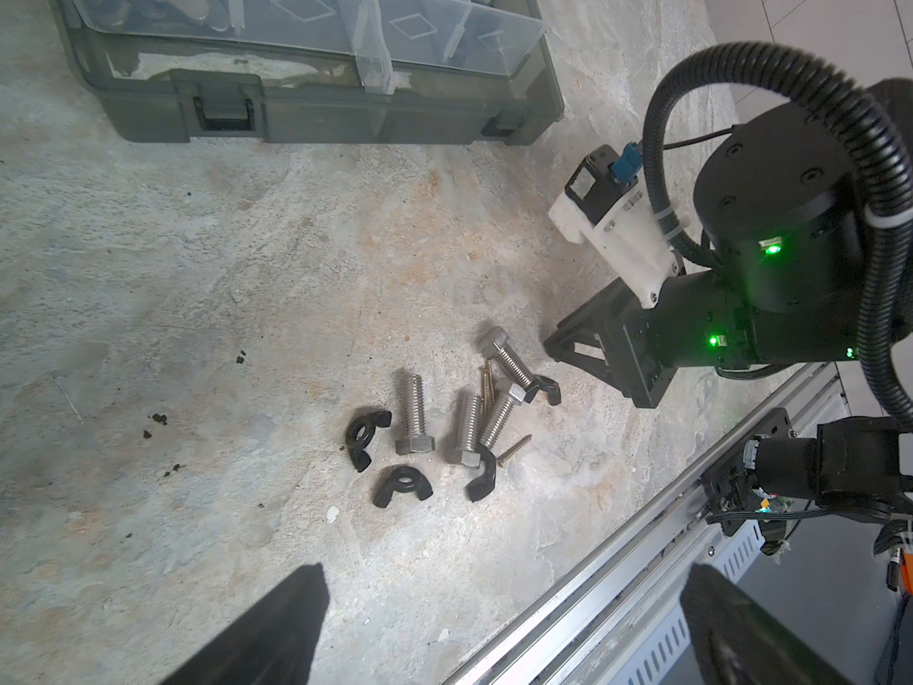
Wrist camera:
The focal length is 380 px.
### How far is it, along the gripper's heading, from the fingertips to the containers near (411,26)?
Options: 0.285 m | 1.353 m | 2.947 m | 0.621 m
0.285 m

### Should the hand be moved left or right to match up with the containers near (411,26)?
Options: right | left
left

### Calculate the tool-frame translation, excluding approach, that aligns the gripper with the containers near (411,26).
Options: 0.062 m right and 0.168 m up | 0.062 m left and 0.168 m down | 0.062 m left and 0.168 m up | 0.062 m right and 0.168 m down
0.062 m left and 0.168 m up

